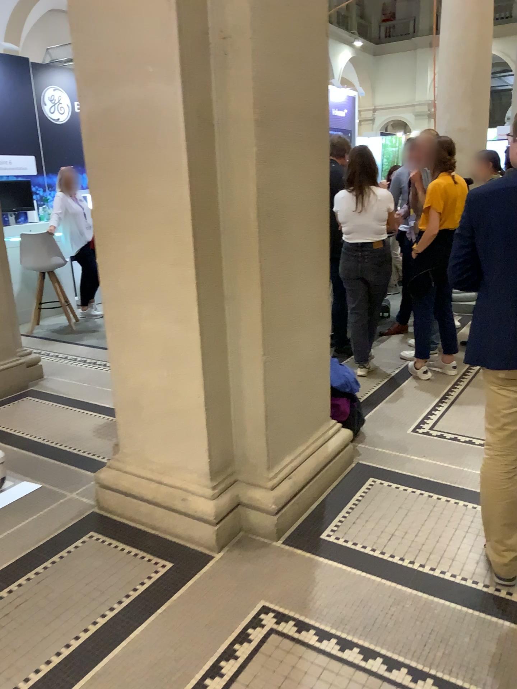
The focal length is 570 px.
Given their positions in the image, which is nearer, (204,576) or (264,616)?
(264,616)

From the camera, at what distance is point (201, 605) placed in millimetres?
2088

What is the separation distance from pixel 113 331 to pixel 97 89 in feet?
3.24

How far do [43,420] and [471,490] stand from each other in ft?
8.89

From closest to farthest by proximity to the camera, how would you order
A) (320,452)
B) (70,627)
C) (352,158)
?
(70,627) → (320,452) → (352,158)

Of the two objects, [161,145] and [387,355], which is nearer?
[161,145]

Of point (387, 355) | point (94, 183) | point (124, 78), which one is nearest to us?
point (124, 78)

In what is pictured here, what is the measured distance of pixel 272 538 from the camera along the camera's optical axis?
2.44m

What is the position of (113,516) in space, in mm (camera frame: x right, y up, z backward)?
(-679, -809, -2662)

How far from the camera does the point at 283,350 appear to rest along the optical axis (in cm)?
253

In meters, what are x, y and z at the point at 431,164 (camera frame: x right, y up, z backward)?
(1.20, 1.25, -4.02)

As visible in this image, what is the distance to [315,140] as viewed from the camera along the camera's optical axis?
254 centimetres

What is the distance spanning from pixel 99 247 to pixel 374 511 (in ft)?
5.57

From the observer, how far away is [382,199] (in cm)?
409

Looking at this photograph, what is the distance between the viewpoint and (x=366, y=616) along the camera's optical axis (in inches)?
78.8

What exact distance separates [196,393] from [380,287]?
95.2 inches

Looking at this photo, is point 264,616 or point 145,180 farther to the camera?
point 145,180

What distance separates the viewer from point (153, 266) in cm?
231

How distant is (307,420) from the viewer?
2816 mm

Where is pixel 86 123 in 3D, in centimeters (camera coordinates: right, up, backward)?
(-70, 88, -230)

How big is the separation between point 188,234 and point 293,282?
580 millimetres

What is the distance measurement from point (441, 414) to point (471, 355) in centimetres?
163

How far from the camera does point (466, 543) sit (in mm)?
2369
